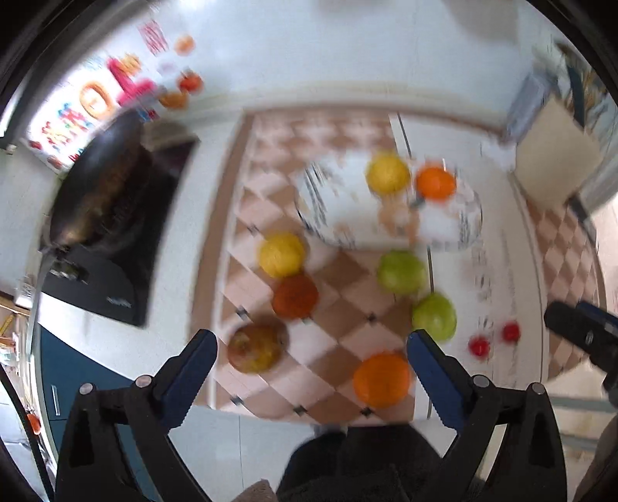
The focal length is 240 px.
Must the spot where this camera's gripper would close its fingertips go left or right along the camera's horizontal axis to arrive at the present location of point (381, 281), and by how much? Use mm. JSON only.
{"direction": "right", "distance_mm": 83}

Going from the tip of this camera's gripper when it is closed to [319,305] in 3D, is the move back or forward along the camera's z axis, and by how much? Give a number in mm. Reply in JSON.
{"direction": "forward", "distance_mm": 166}

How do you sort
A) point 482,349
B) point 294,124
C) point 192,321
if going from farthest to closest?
1. point 294,124
2. point 192,321
3. point 482,349

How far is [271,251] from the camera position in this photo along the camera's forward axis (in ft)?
0.88

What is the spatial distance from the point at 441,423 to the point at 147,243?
1324mm

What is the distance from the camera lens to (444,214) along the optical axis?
0.31 meters

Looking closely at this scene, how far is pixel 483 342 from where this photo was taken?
0.24 metres

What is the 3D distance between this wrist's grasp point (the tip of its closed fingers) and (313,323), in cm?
16.5

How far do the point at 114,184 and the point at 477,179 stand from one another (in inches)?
23.89

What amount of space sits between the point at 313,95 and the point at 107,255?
54.2 cm

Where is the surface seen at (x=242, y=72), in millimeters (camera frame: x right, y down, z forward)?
(-137, -382, 348)

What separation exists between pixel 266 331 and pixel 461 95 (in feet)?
1.93

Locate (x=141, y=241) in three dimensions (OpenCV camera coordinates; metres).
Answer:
(-0.315, -0.039, 0.357)

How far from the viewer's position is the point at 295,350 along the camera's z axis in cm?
28.1

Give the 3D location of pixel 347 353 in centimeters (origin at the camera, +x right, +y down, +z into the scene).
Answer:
(4.4, 11.2, 27.4)

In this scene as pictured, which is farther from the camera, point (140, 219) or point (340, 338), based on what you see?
point (140, 219)

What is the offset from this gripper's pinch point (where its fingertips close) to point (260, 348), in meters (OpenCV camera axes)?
(-0.053, 0.056, 0.104)

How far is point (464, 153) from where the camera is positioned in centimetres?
35.7

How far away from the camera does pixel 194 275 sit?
1.074 ft

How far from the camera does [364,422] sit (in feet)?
0.79

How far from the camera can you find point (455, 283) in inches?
11.24

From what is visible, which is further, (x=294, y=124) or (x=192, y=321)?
(x=294, y=124)

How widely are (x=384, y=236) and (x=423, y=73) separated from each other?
0.36 m

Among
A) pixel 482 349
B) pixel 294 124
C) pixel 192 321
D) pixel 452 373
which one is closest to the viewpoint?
pixel 452 373

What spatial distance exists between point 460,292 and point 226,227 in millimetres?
358

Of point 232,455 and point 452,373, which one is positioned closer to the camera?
point 452,373

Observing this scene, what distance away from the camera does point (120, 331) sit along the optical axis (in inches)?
12.18
